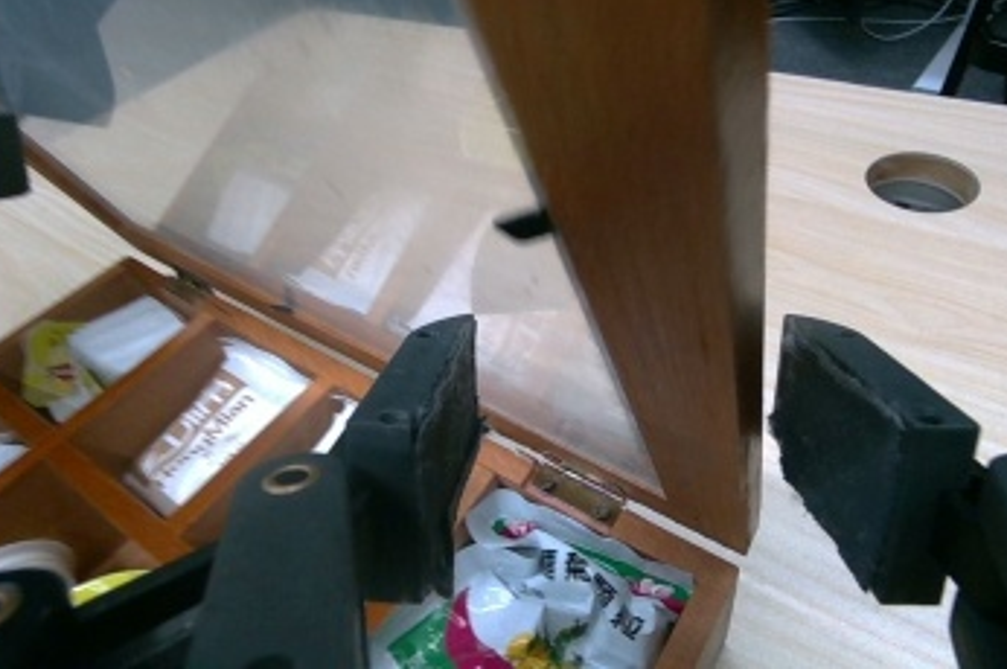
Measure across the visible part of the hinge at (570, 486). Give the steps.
Physical size ~ 2.5 cm
Edges: (534, 468), (620, 511)
Size in the image = sqrt((620 - 534)**2 + (511 - 468)**2) = 96 px
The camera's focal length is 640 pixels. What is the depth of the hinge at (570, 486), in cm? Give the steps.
Depth = focal length * physical size / size in the image = 640 * 2.5 / 96 = 16.7 cm
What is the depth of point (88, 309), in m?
0.24
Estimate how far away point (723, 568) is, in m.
0.14
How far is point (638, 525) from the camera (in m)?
0.15
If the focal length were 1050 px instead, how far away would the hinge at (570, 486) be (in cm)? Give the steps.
Depth = focal length * physical size / size in the image = 1050 * 2.5 / 96 = 27.3 cm
